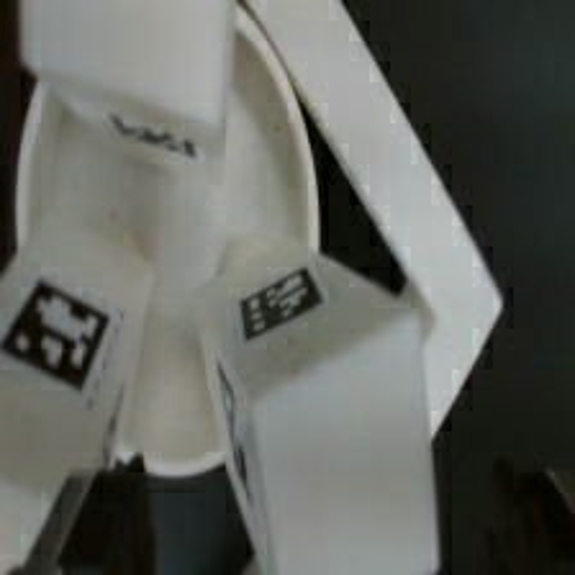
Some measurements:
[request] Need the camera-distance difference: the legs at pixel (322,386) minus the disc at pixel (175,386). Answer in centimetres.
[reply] -8.9 centimeters.
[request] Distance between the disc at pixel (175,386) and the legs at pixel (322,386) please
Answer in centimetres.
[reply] 10.6 centimeters.
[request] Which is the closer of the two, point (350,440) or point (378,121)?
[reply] Point (350,440).
